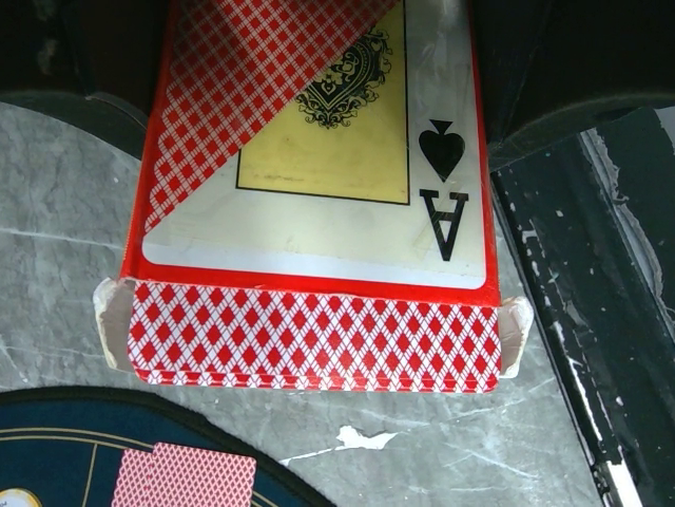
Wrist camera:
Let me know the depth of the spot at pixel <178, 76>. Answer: 0.080 m.
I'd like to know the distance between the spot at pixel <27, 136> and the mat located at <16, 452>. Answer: 0.227 m.
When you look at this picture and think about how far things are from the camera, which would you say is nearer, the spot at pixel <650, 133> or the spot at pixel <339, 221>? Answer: The spot at pixel <339, 221>.
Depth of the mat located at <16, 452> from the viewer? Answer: 0.267 m.
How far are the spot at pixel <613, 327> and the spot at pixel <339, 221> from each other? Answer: 0.275 m.
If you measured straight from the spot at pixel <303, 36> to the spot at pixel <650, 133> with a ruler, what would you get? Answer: 0.322 m.
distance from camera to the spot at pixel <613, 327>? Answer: 0.292 m.
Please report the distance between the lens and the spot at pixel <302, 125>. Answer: 0.083 m.
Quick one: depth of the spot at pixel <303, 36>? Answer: 0.088 m.
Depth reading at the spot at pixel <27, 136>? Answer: 0.331 m.
